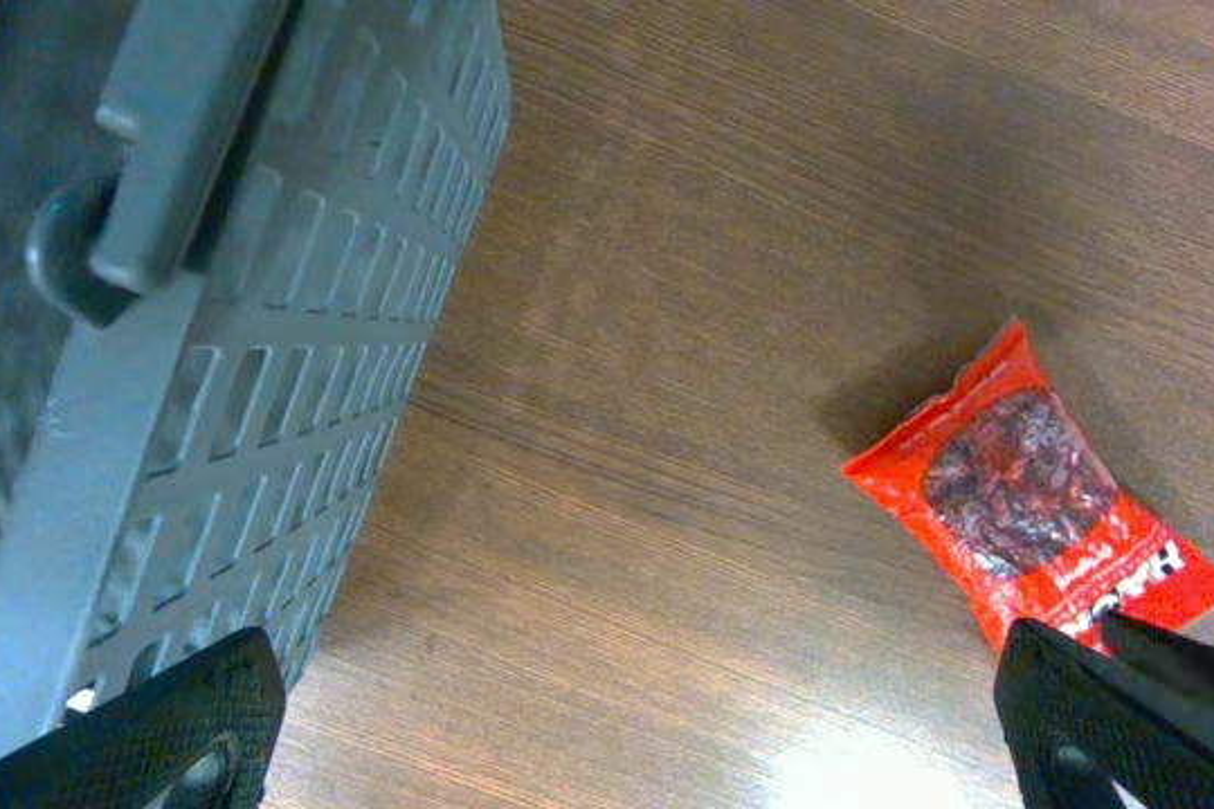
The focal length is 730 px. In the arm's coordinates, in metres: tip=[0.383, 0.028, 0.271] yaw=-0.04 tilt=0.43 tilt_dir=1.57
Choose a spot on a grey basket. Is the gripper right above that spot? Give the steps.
Grey basket: pixel (160, 515)
Spot straight below the gripper: (650, 456)
Gap right in the picture ≈ -0.097 m
Gap up in the picture ≈ 0.009 m, ignoring height (the point only appears below the landing spot because of the viewpoint)
Picture right, in the arm's axes = (cos(yaw), sin(yaw)) = (cos(-0.04), sin(-0.04)) = (0.999, -0.040)
Picture up, in the arm's axes = (-sin(yaw), cos(yaw)) = (0.040, 0.999)
Move = gap right · picture right + gap up · picture up = -0.097 · (0.999, -0.040) + 0.009 · (0.040, 0.999) = (-0.097, 0.013) m
Target = tip + move = (0.383, 0.028) + (-0.097, 0.013) = (0.286, 0.041) m
Distance to move = √((-0.097)² + 0.013²) = 0.098 m
Lined up (within 0.02 m)? 0.098 ≥ 0.02, so no
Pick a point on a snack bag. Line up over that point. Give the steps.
Snack bag: pixel (990, 475)
Spot straight below the gripper: (650, 456)
Gap right in the picture ≈ 0.159 m
Gap up in the picture ≈ -0.004 m
Picture right, in the arm's axes = (cos(yaw), sin(yaw)) = (cos(-0.04), sin(-0.04)) = (0.999, -0.040)
Picture up, in the arm's axes = (-sin(yaw), cos(yaw)) = (0.040, 0.999)
Move = gap right · picture right + gap up · picture up = 0.159 · (0.999, -0.040) + (-0.004) · (0.040, 0.999) = (0.159, -0.010) m
Target = tip + move = (0.383, 0.028) + (0.159, -0.010) = (0.542, 0.018) m
Distance to move = √(0.159² + (-0.010)²) = 0.159 m
Lined up before moving (within 0.02 m)? 0.159 ≥ 0.02, so no
